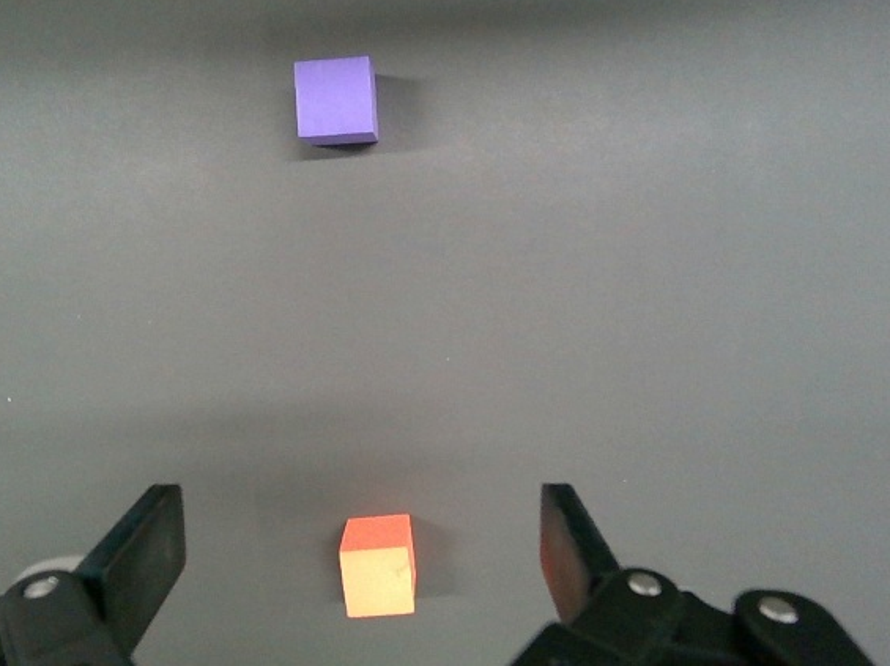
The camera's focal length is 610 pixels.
**will need to grip the orange block at 377,566, how wide is it**
6.5 centimeters.

**camera to the purple block at 336,99 distance pls**
48.8 centimeters.

**How far away does the orange block at 377,566 sit from the point where this was shot?**
52.9 centimeters.

